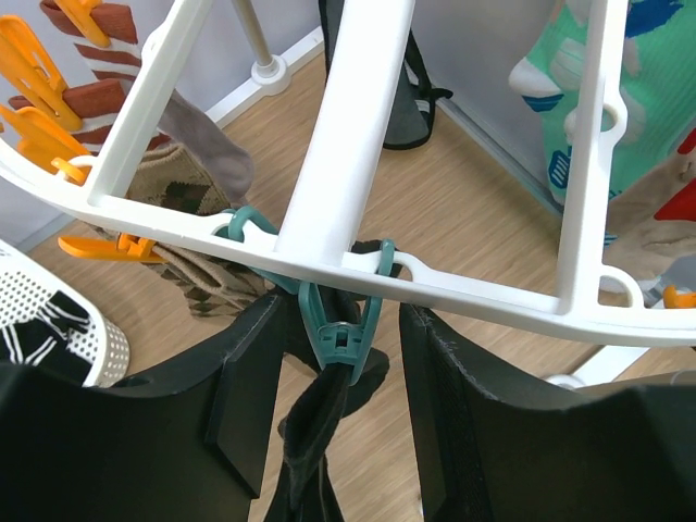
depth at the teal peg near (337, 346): 0.160 meters
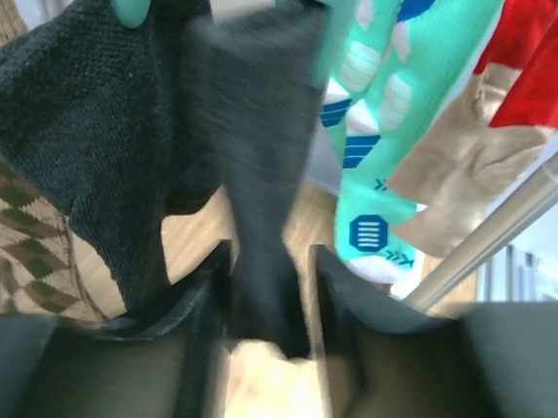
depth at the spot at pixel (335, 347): 0.090 meters
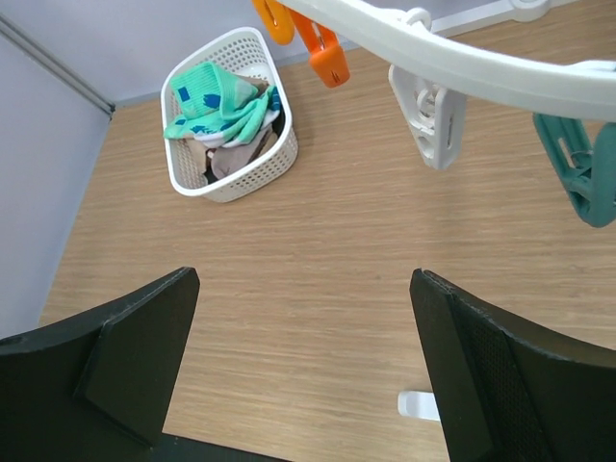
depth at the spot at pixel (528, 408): 0.071 meters
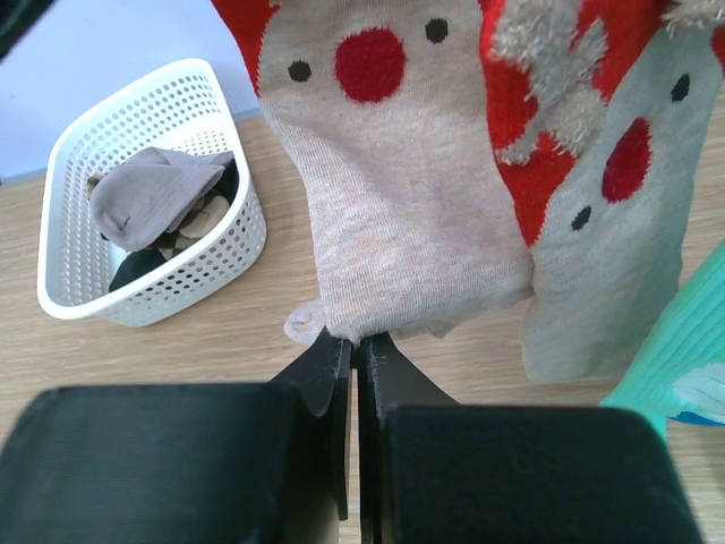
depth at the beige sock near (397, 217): 0.119 meters
